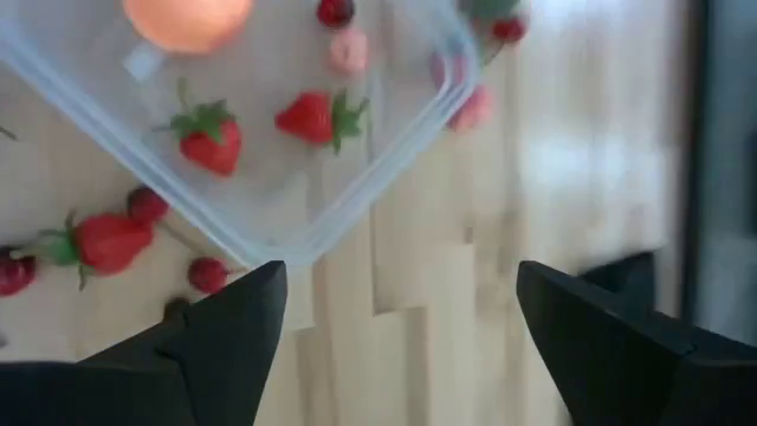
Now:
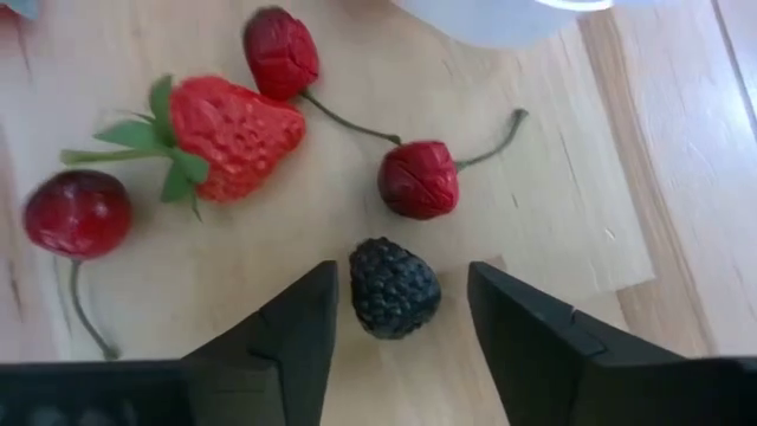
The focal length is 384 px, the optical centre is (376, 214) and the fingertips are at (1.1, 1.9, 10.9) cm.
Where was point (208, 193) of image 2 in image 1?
[94, 268]
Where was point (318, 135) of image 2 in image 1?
[161, 239]
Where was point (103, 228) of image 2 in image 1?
[15, 285]
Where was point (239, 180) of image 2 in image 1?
[112, 262]
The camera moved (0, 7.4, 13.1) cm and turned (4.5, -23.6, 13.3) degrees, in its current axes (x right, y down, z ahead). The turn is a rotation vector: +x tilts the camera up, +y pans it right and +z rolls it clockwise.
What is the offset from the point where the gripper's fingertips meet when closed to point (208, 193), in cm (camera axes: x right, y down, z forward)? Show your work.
In image 1: (94, 268)
Lens distortion: small
Without the rotation = (94, 268) rotated by (-4.5, 23.6, -13.3) degrees = (305, 325)
Parallax in y = 325 − 193 = 132 px
Pixels from centre = 325 − 214 = 111 px
Depth = (focal length × move down − pixels from centre × move ahead) / parallax = (384 × 7.4 − 111 × 13.1) / 132 = (2841.6 − 1454.1) / 132 = 1387.5 / 132 = 10.5 cm
Right of the camera = (x − centre x) × depth / focal length = (208 − 376) × 10.5 / 384 = -4.6 cm
Down from the camera = (y − centre y) × depth / focal length = (193 − 214) × 10.5 / 384 = -0.6 cm
From the fingertips = (right, down, depth) − fingertips = (-4.6, -0.6, 10.5) − (1.1, 1.9, 10.9) = (-5.7, -2.5, -0.4) cm
Between the fingers? no
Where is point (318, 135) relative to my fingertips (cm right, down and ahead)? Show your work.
In image 1: (161, 239)
Lens distortion: small
Without the rotation = (161, 239) rotated by (-4.5, 23.6, -13.3) degrees = (349, 291)
Parallax in y = 291 − 135 = 156 px
Pixels from centre = 291 − 214 = 77 px
Depth = (focal length × move down − pixels from centre × move ahead) / parallax = (384 × 7.4 − 77 × 13.1) / 156 = (2841.6 − 1008.7) / 156 = 1832.9 / 156 = 11.7 cm
Right of the camera = (x − centre x) × depth / focal length = (318 − 376) × 11.7 / 384 = -1.8 cm
Down from the camera = (y − centre y) × depth / focal length = (135 − 214) × 11.7 / 384 = -2.4 cm
From the fingertips = (right, down, depth) − fingertips = (-1.8, -2.4, 11.7) − (1.1, 1.9, 10.9) = (-2.9, -4.3, 0.8) cm
Between the fingers? no
